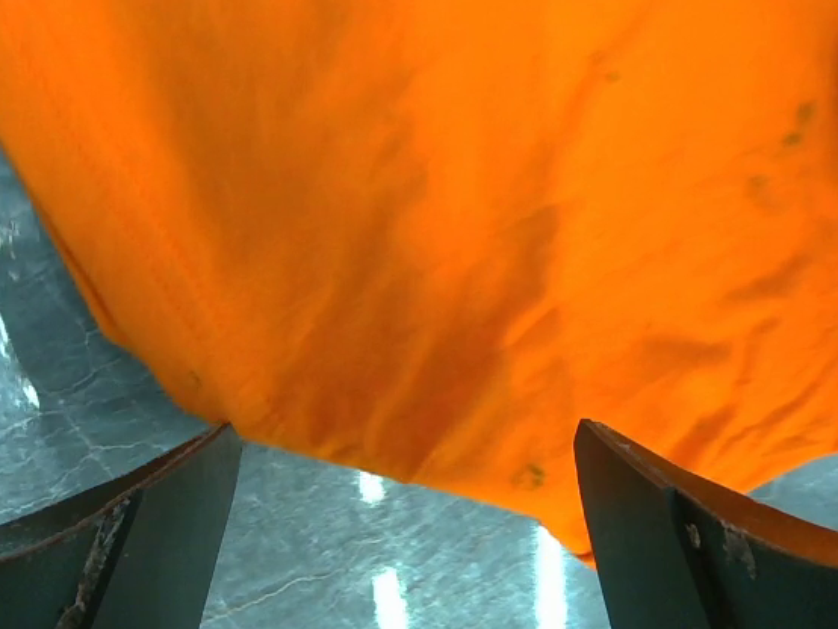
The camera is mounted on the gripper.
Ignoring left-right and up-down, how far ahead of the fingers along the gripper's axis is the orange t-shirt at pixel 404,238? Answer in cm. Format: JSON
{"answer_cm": 4.8}

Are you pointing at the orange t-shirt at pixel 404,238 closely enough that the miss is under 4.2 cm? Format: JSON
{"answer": true}

